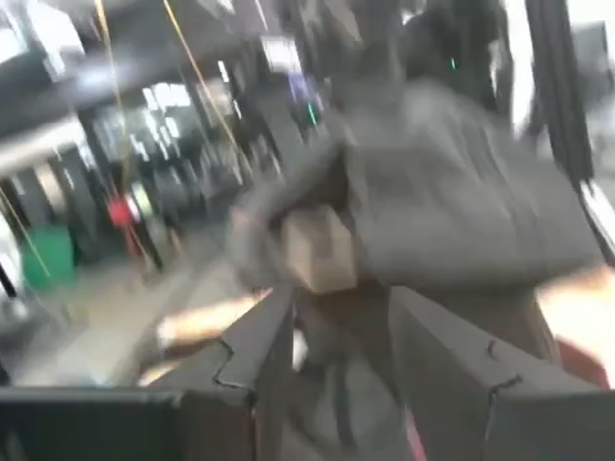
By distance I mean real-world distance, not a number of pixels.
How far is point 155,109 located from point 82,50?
85.7 centimetres

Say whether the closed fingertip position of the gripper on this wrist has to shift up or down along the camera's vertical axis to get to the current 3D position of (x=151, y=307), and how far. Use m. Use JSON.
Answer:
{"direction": "down", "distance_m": 0.666}

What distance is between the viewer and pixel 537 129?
1.834 ft

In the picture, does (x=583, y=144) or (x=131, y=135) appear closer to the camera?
(x=583, y=144)

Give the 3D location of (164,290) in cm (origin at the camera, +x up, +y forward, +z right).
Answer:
(-57.9, 402.6, -139.2)

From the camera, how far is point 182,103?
13.738ft

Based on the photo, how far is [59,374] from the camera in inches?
115.34

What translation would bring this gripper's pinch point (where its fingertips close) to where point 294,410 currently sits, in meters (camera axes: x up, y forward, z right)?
(-0.179, 0.347, -0.025)

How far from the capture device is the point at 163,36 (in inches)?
158.14

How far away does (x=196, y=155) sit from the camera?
4349mm

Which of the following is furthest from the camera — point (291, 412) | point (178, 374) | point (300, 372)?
point (300, 372)

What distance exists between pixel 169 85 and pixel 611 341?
4.361m

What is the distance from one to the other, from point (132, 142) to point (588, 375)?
456.7 cm

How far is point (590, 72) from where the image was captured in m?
3.292

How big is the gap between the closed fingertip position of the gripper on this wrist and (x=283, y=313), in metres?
0.027

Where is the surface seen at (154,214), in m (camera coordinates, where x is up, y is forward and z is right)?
(0.176, 4.518, -1.672)

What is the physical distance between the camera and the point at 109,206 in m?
4.483

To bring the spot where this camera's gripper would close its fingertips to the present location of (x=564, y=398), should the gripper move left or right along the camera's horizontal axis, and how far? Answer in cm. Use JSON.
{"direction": "right", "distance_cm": 1.9}

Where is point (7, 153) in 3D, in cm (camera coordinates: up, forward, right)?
(81.2, 429.0, -314.4)

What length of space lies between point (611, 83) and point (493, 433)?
13.309 ft

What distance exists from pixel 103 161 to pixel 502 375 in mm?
4874

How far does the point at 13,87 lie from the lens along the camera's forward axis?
4.113m

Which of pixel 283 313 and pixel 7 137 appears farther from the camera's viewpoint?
pixel 7 137

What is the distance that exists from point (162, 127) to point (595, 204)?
14.025ft

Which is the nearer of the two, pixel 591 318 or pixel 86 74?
pixel 591 318

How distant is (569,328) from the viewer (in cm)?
47.8

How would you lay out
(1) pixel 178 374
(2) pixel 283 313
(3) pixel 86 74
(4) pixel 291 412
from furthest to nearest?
(3) pixel 86 74
(4) pixel 291 412
(2) pixel 283 313
(1) pixel 178 374
